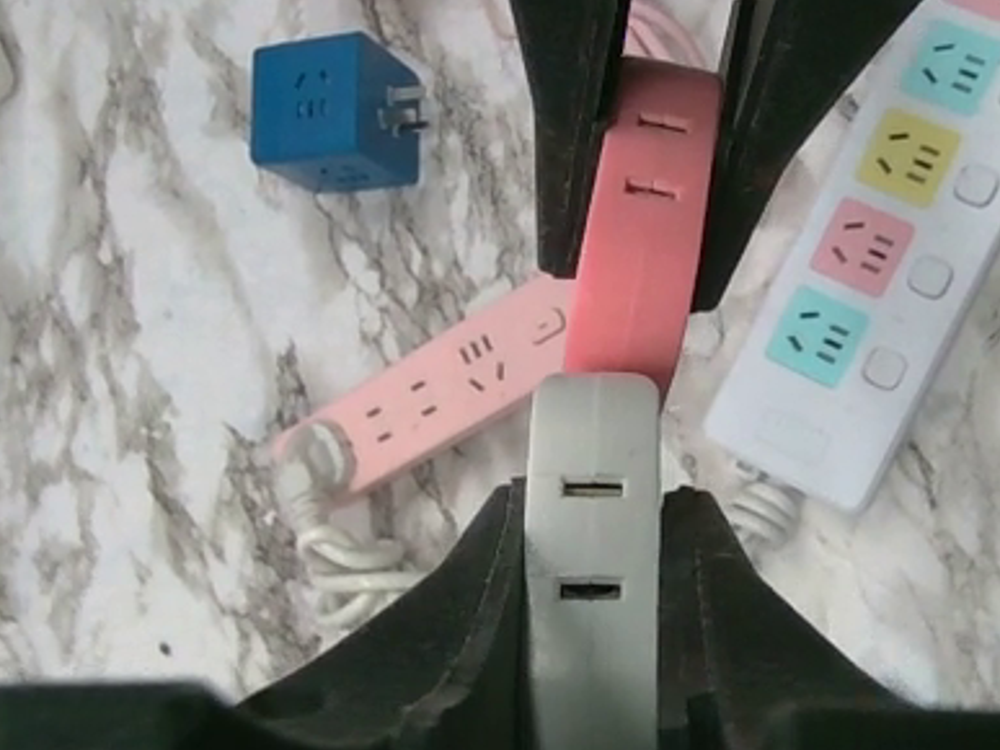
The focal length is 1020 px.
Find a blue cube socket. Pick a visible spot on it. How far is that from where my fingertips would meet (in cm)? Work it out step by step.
Where the fingertips would meet: pixel (612, 517), depth ≈ 14.9 cm
Blue cube socket: pixel (334, 99), depth ≈ 46.9 cm
Forward = object depth − fingertip depth = 46.9 − 14.9 = 32.0 cm
Right of the fingertips ≈ -14.3 cm
Down from the fingertips ≈ -15.3 cm
Straight-line distance = √(forward² + right² + down²) = √(32.0² + (-14.3)² + (-15.3)²) = 38.2 cm
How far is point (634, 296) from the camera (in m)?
0.141
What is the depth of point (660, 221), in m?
0.142
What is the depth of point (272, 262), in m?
0.540
